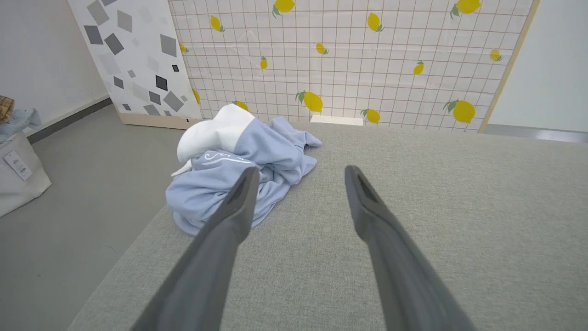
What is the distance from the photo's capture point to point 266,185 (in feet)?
0.90

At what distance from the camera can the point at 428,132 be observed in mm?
430

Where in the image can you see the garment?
[239,170]

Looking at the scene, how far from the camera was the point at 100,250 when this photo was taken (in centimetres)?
68.8

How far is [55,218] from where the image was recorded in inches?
31.51

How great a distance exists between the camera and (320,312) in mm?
191

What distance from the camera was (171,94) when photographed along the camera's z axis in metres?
1.12

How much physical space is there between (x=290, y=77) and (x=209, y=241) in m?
0.94

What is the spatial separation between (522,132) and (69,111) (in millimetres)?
2582

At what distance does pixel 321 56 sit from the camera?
867 millimetres

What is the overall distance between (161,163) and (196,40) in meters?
0.57

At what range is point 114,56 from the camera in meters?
1.06

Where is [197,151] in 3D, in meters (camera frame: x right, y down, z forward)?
(-0.112, -0.006, 0.262)

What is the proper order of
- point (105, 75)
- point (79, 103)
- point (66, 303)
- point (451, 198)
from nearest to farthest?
1. point (451, 198)
2. point (66, 303)
3. point (105, 75)
4. point (79, 103)

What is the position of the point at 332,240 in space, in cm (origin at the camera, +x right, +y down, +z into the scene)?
(4.2, 9.1, 24.4)

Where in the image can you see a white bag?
(15, 170)

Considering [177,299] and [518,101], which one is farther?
[518,101]

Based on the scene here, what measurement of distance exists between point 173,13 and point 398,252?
45.13 inches

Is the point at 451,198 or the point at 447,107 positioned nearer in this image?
the point at 451,198
